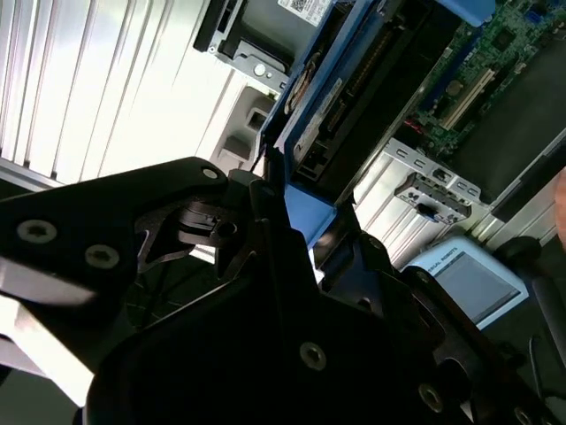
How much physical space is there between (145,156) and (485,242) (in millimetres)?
582

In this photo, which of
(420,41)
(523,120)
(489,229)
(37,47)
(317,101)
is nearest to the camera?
(420,41)

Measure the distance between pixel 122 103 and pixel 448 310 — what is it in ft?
1.605

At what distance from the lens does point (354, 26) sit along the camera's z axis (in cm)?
12.5

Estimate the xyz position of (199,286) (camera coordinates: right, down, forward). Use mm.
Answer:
(-401, 370, 1708)

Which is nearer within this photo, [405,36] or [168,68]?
[405,36]

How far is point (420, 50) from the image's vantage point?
0.371ft

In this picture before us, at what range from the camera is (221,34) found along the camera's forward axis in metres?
0.283

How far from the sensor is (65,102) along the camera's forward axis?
475mm

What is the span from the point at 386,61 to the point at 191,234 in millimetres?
85

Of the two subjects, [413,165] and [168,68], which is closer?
[413,165]

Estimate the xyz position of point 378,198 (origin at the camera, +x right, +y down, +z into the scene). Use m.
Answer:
(0.155, -0.019, 0.558)

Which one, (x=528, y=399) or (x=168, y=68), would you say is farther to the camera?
(x=168, y=68)

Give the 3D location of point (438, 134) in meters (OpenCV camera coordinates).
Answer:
(0.220, -0.107, 0.488)

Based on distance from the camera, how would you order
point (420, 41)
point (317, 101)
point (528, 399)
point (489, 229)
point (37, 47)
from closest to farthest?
point (528, 399) < point (420, 41) < point (317, 101) < point (37, 47) < point (489, 229)

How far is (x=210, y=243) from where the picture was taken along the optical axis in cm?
11.1

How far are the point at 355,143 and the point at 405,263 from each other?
21.52 inches

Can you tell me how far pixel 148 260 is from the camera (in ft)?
0.314

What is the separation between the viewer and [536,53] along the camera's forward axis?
433mm

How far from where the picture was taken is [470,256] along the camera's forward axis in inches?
22.69

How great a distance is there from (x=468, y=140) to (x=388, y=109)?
0.427 metres

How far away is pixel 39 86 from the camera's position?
0.464m

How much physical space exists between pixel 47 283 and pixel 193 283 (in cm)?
171.4
